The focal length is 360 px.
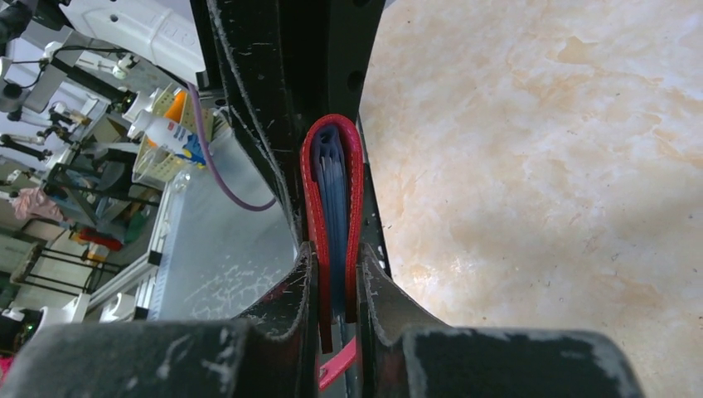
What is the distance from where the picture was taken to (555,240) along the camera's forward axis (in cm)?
27.8

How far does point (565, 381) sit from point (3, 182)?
3.455 meters

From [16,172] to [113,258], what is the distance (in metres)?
1.080

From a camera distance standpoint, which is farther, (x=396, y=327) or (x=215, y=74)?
(x=215, y=74)

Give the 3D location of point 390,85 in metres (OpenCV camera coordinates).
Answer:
(0.054, -0.162, 0.501)

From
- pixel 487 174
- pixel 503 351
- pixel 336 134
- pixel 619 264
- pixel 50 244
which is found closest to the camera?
pixel 503 351

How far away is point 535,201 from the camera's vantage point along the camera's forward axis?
30.1 centimetres

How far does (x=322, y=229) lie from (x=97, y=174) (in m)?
3.066

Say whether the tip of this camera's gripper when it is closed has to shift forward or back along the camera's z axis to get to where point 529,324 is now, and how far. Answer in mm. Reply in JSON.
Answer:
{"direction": "forward", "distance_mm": 116}

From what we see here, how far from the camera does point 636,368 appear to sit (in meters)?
0.217

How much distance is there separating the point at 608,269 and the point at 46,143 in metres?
3.054

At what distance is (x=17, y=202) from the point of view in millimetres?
2494

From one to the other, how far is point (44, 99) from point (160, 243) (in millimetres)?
339

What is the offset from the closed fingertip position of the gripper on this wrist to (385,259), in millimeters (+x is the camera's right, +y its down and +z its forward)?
(40, 40, 227)

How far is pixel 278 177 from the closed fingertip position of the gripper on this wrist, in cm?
4.3

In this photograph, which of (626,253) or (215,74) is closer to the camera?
(215,74)

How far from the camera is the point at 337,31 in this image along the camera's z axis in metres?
0.130

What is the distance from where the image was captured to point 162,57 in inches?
14.98

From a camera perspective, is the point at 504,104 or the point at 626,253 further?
the point at 504,104

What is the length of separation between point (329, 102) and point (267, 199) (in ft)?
1.437

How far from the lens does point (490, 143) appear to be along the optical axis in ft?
1.165

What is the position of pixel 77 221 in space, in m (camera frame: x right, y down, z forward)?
(-2.343, 0.173, 3.028)

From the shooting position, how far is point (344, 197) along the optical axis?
0.123 meters

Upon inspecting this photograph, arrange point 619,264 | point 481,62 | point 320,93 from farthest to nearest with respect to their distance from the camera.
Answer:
point 481,62, point 619,264, point 320,93

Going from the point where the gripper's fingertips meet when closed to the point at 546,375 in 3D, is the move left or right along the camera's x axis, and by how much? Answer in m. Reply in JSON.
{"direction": "right", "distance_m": 0.021}

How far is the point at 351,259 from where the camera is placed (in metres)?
0.120

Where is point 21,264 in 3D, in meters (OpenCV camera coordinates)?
(-2.674, 0.514, 2.873)
